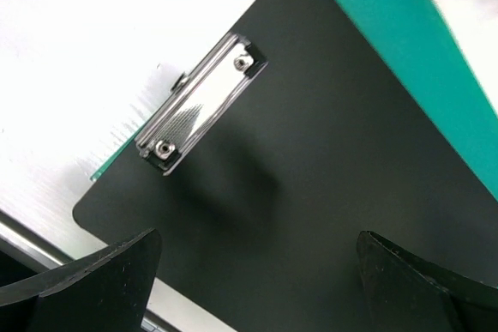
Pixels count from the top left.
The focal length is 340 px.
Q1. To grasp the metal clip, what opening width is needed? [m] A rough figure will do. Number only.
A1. 0.03

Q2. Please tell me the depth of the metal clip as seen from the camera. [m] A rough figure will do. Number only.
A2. 0.21

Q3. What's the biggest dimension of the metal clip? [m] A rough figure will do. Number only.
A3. 0.10

